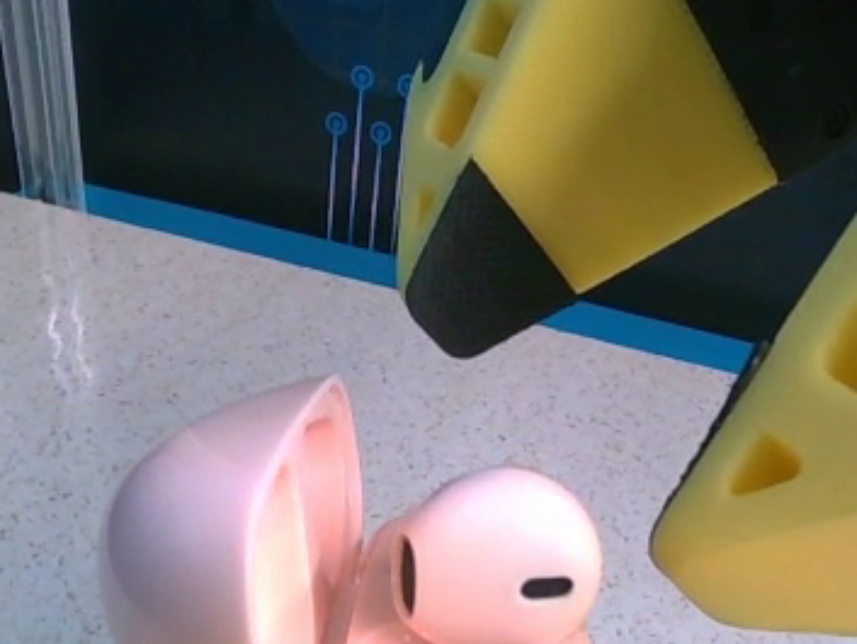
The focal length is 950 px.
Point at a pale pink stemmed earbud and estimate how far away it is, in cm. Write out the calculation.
Pixel: (498, 569)
Edge pixels: (396, 563), (600, 563)
Size in the image = 600 − 396 = 204 px
Real size ≈ 1.5 cm
Depth = focal length × real size ÷ size in the image = 950 × 1.5 ÷ 204 = 7.0 cm
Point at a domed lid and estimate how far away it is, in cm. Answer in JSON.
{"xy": [217, 555], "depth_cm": 6.5}
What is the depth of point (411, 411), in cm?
56.8
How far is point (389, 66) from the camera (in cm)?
69.5
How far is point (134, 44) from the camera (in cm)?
74.7
